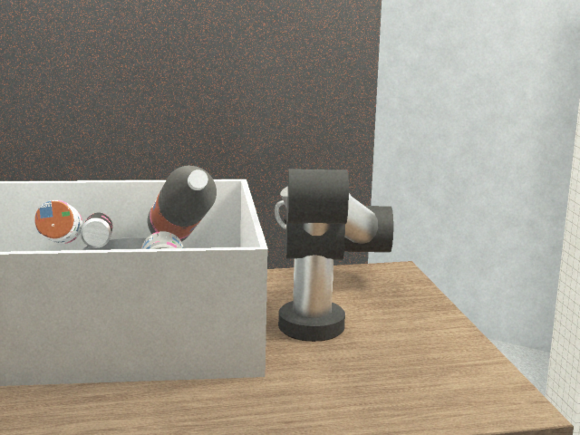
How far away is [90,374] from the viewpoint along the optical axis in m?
1.593

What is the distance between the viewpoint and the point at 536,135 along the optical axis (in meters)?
3.706

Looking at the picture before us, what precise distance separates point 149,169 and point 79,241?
43.3 cm

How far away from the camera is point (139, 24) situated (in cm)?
222.0

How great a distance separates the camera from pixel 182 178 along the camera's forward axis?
1.632 m

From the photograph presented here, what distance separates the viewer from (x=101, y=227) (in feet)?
5.832

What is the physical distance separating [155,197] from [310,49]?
2.016 ft

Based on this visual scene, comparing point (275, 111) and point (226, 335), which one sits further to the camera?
point (275, 111)

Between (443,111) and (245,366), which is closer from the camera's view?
(245,366)

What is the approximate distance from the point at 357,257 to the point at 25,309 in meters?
1.127

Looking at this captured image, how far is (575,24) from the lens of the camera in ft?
11.603

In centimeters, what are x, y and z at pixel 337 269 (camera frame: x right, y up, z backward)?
(10.0, -10.9, -210.9)

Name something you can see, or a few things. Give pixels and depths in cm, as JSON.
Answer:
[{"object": "can", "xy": [96, 230], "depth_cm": 177.7}, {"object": "bottle", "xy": [182, 202], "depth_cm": 164.1}]

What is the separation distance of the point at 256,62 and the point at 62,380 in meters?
0.983

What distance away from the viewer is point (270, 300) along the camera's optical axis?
1940 millimetres

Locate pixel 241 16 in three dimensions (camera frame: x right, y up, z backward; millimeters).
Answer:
(-109, 452, -2266)

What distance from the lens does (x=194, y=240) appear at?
77.06 inches

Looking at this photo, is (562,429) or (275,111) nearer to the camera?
(562,429)
